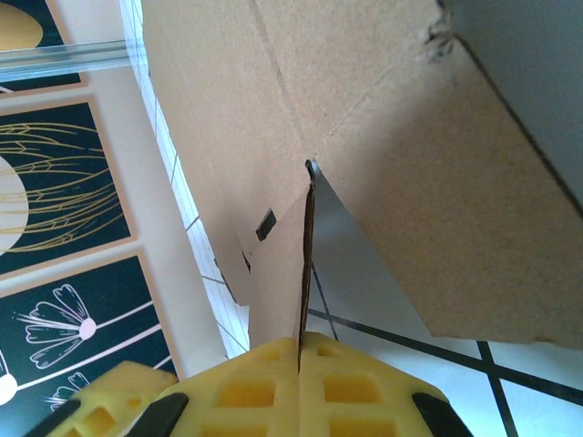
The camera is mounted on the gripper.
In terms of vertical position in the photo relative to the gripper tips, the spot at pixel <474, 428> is further down.
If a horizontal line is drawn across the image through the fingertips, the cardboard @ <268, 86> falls above it.
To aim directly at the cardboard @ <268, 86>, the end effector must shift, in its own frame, up.
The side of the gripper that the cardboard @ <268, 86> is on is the left.
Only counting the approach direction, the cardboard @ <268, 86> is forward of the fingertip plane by 107 mm.
